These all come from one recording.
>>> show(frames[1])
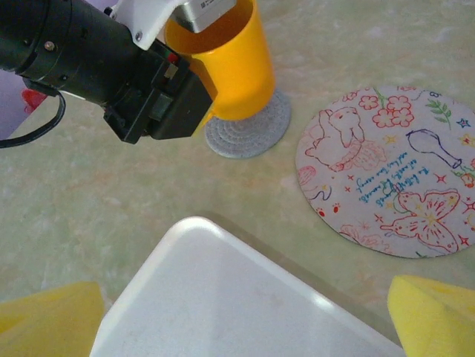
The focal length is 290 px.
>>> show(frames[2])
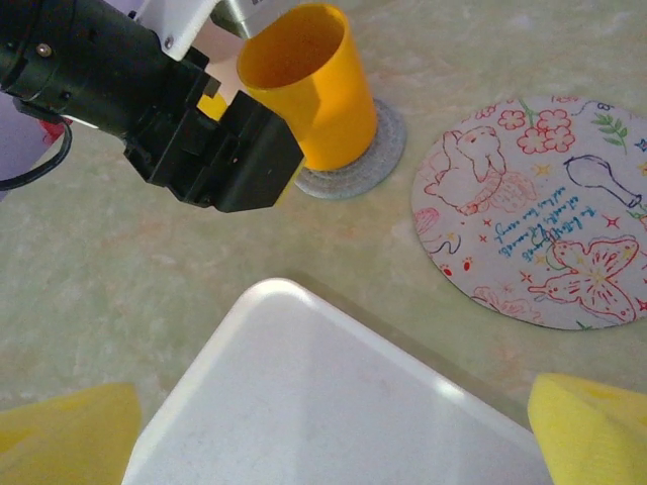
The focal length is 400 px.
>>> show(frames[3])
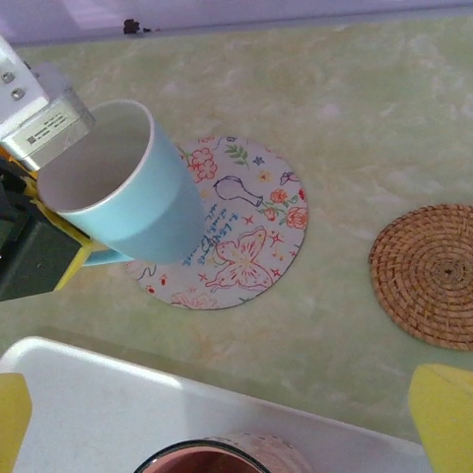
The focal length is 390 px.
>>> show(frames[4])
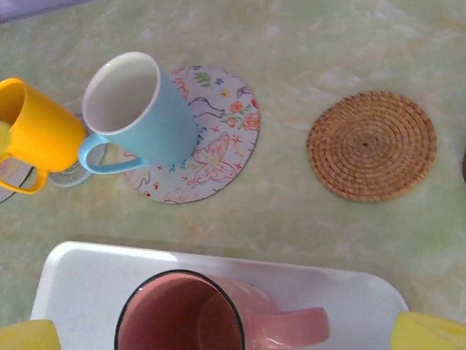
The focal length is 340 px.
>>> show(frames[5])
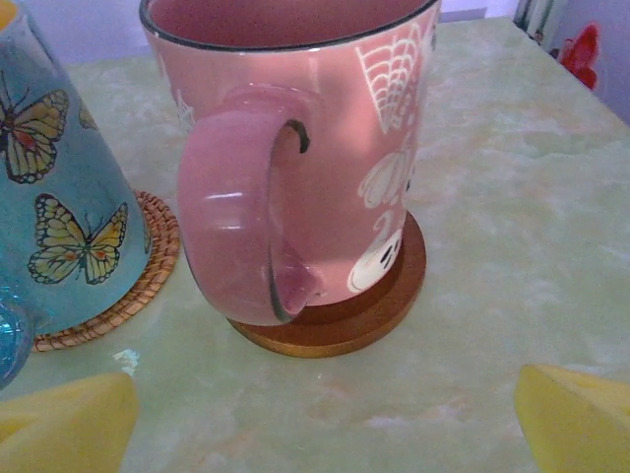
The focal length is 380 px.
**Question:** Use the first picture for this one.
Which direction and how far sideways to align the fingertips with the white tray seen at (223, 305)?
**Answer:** Left by 1.6 cm

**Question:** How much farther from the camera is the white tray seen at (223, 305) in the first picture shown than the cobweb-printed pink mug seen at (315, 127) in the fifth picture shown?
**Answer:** 16.0 cm

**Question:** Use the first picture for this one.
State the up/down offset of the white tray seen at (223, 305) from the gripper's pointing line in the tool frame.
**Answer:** Down by 13.7 cm

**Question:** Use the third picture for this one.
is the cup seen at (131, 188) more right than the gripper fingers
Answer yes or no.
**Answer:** No

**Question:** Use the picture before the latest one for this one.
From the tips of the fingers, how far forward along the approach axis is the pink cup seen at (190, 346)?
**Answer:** 14.1 cm

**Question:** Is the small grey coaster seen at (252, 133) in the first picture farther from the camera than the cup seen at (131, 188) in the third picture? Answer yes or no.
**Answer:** Yes

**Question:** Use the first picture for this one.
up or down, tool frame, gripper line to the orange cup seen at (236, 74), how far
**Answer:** Up by 5.0 cm

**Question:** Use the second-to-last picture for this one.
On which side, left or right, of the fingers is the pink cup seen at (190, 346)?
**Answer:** Left

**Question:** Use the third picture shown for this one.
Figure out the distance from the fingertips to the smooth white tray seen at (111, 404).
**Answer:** 24.6 cm

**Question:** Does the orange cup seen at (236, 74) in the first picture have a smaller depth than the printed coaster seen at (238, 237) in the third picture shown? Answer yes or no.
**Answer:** Yes

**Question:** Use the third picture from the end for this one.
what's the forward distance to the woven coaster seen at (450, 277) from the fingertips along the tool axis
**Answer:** 16.1 cm

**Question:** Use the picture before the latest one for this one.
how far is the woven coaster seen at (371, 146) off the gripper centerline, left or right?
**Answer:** Right by 13.6 cm

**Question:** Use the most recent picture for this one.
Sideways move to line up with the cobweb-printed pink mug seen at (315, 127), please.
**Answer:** Left by 0.2 cm

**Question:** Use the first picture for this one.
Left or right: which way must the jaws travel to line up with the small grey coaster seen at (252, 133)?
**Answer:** Right

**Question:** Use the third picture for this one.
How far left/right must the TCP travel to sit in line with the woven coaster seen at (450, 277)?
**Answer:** Right by 16.6 cm

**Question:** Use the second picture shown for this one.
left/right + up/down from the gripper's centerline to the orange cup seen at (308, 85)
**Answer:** Left by 1.3 cm; up by 5.9 cm

